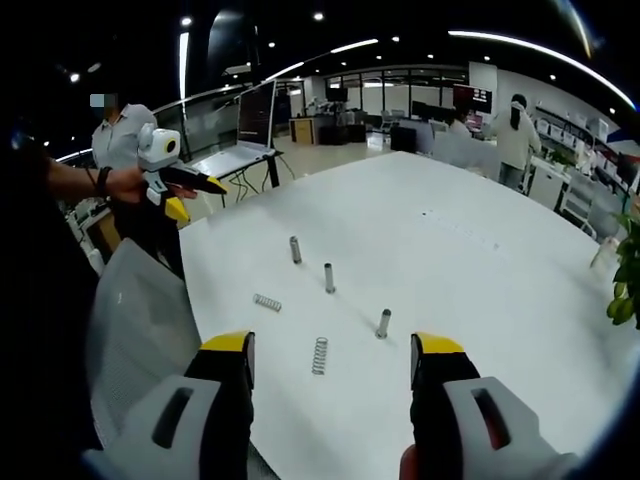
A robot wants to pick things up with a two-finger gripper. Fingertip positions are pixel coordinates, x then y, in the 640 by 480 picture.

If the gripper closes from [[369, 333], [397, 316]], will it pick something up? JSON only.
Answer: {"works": true}

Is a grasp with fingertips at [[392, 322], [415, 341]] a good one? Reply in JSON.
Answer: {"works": false, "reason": "finger_hits_object"}

